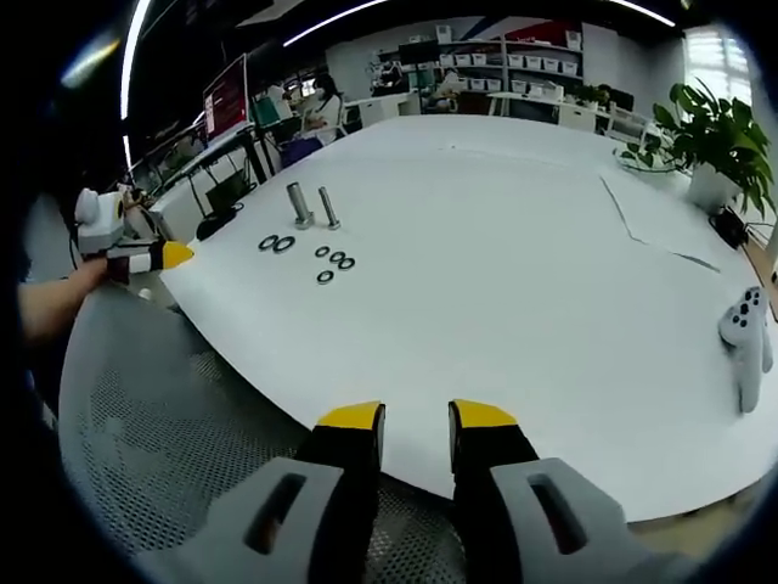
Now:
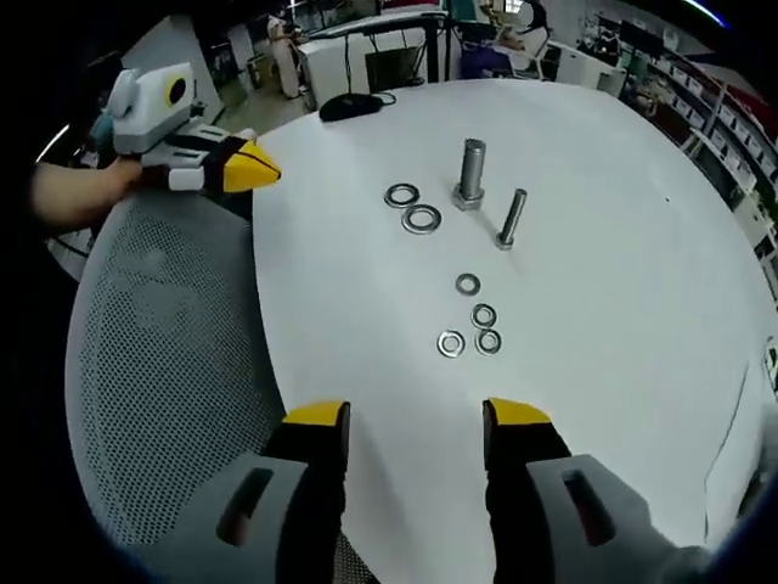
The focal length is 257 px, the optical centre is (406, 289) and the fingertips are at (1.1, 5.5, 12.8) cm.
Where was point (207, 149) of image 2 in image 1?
[144, 246]
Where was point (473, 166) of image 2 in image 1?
[297, 198]
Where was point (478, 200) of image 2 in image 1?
[310, 217]
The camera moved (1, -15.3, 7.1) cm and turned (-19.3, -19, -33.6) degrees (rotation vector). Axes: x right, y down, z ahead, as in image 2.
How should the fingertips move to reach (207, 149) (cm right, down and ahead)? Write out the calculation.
Match in image 1: (144, 246)
Lens distortion: too large to triangulate
Estimated depth ≈ 14.3 cm
Right of the camera ≈ -16.9 cm
Down from the camera ≈ -12.0 cm
From the fingertips = (right, down, depth) − fingertips = (-16.9, -12.0, 14.3) − (1.1, 5.5, 12.8) = (-18.0, -17.5, 1.5) cm
Between the fingers? no
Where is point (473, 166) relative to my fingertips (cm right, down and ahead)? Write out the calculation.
Match in image 1: (297, 198)
Lens distortion: too large to triangulate
Estimated depth ≈ 19.0 cm
Right of the camera ≈ 5.6 cm
Down from the camera ≈ -10.2 cm
From the fingertips = (right, down, depth) − fingertips = (5.6, -10.2, 19.0) − (1.1, 5.5, 12.8) = (4.5, -15.7, 6.2) cm
Between the fingers? no
